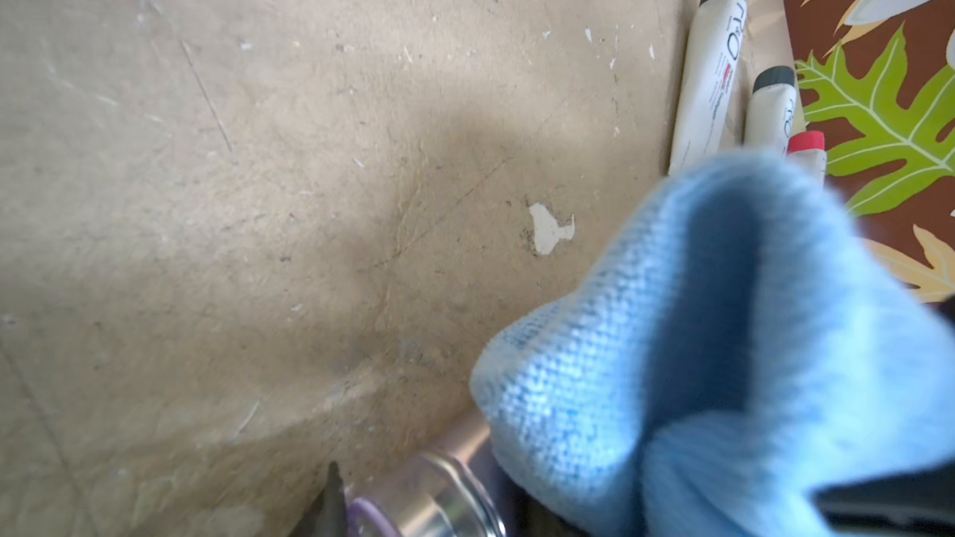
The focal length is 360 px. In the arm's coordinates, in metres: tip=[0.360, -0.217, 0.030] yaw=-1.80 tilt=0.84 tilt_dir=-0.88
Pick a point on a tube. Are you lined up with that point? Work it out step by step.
Tube: at (433, 517)
Spot straight below the gripper: (442, 501)
Offset right in the image ≈ -0.007 m
Offset up in the image ≈ 0.000 m
Image right, in the arm's axes = (cos(yaw), sin(yaw)) = (cos(-1.80), sin(-1.80)) = (-0.227, -0.974)
Image up, in the arm's axes = (-sin(yaw), cos(yaw)) = (0.974, -0.227)
Move = offset right × image right + offset up × image up = -0.007 × (-0.227, -0.974) + 0.000 × (0.974, -0.227) = (0.002, 0.007) m
New position = tip + move = (0.360, -0.217) + (0.002, 0.007) = (0.362, -0.210) m
Distance to move = √(0.002² + 0.007²) = 0.007 m
Lined up (within 0.02 m)? 0.007 < 0.02, so yes
